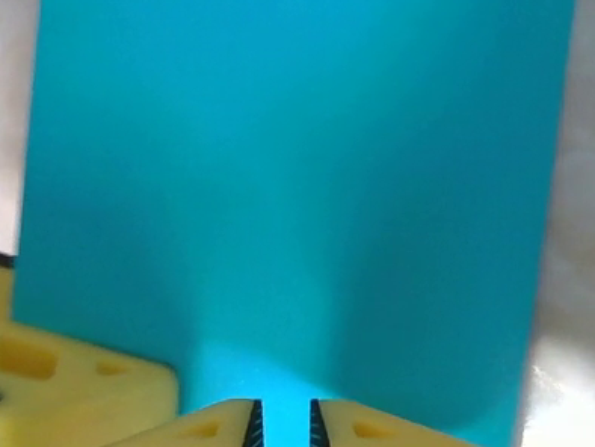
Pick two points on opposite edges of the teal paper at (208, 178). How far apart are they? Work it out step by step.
Real size ≈ 9.1 cm
Edge pixels: (28, 163), (544, 208)
Size in pixels = √((544 - 28)² + (208 - 163)²) = 518 px
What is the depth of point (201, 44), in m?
0.10
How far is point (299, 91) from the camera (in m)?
0.10
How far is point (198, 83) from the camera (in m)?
0.10
